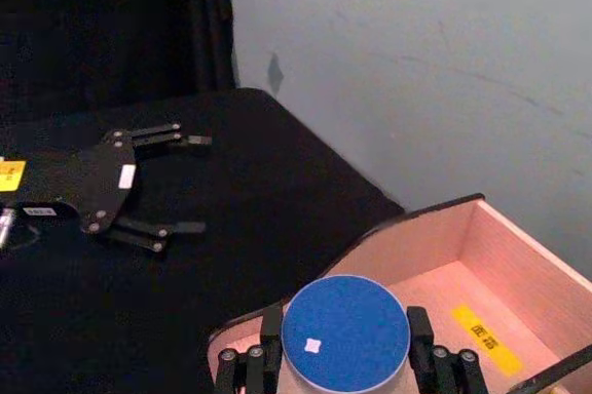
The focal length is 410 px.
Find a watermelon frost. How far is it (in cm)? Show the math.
Location: (344, 332)
Edge pixels: (281, 335), (409, 335)
Span in the image = 409 − 281 = 128 px
True span ≈ 4.7 cm
Distance from the camera = focal length × true span / span in the image = 410 × 4.7 / 128 = 15.1 cm
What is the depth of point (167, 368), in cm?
30.9
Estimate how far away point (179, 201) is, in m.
0.485
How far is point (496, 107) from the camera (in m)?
0.329
